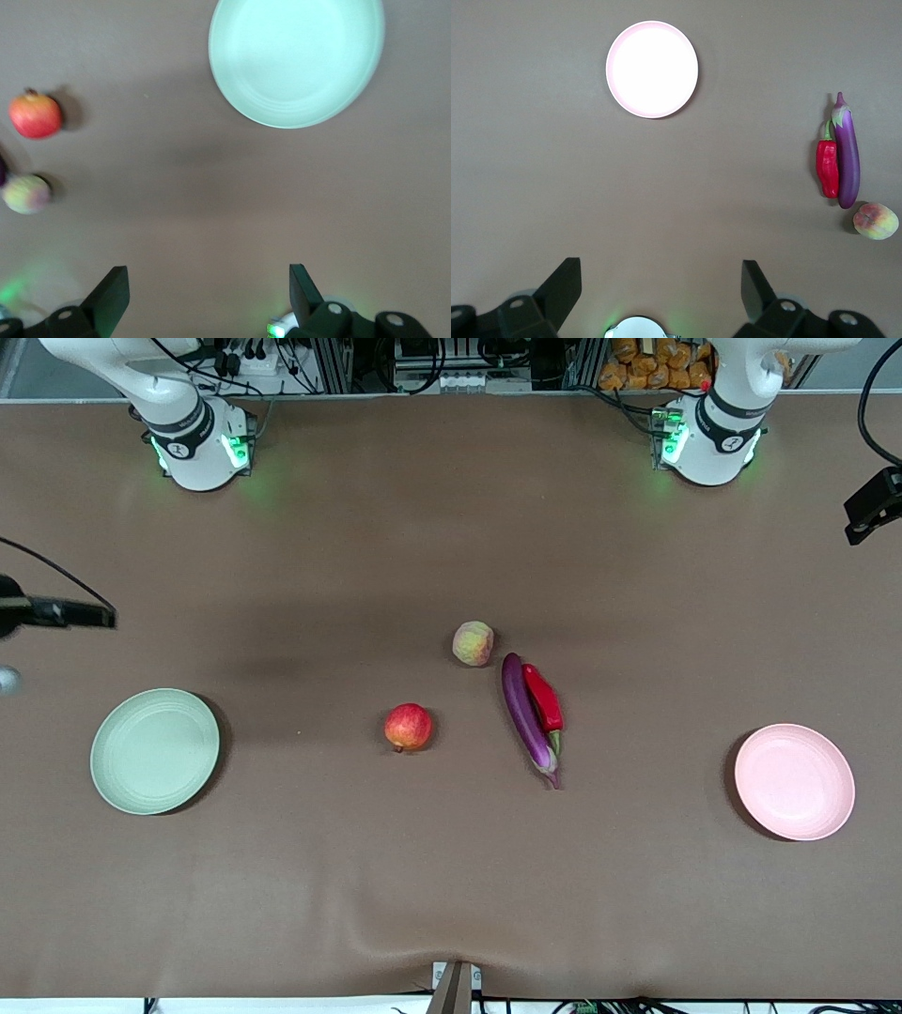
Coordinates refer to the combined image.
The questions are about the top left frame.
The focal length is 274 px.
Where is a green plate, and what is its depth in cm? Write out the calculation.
Pixel: (296, 57)
Opposite edges: (210, 64), (378, 64)
Span in pixels = 378 - 210 = 168 px
Actual span ≈ 22.5 cm
Distance = focal length · actual span / span in pixels = 274 · 22.5 / 168 = 36.7 cm
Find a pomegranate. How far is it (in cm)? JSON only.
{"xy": [35, 116], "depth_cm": 44.9}
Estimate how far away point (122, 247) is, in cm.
62.7
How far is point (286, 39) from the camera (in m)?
0.373
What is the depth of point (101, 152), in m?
0.522
